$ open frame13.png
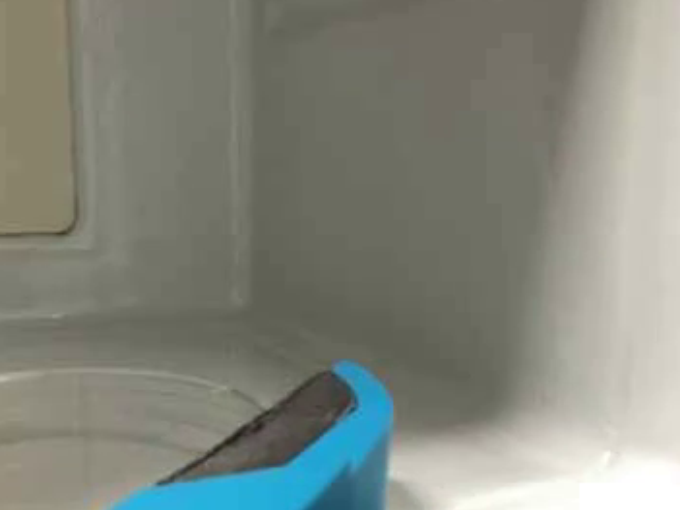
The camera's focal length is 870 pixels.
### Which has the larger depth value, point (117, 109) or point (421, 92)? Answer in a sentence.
Point (117, 109) is farther.

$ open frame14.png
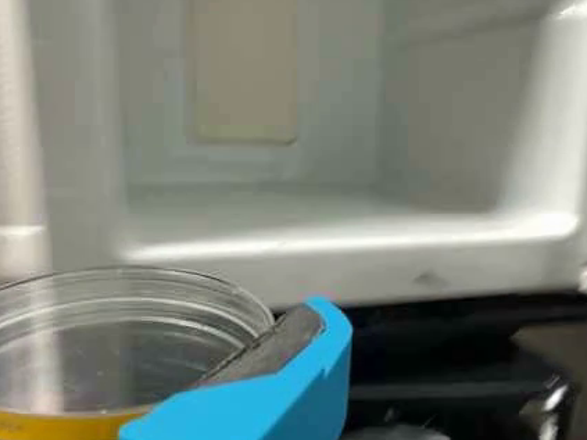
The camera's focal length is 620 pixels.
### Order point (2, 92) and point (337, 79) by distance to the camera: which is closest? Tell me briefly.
Point (2, 92), by the look of it.

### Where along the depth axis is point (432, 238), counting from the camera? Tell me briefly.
Somewhere near 0.343 m.

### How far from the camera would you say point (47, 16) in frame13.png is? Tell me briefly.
Roughly 0.334 m.

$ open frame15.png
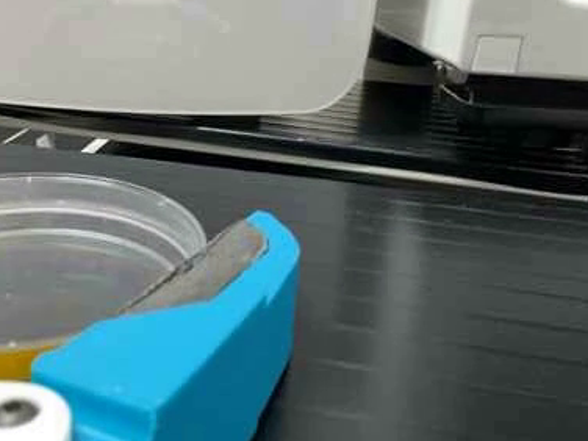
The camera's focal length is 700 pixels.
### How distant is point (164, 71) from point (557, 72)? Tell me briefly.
About 0.177 m apart.

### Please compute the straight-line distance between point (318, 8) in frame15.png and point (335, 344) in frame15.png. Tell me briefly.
Roughly 0.182 m.

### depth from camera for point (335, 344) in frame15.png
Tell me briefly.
Somewhere near 0.191 m.

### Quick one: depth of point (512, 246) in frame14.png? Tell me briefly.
0.357 m from the camera.

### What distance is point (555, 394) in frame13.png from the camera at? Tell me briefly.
Somewhere near 0.233 m.

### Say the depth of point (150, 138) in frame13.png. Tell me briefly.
Maybe 0.358 m.

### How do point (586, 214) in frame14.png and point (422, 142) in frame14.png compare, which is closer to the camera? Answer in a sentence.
Point (586, 214) in frame14.png is nearer.

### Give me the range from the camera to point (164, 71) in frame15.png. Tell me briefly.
About 0.331 m.

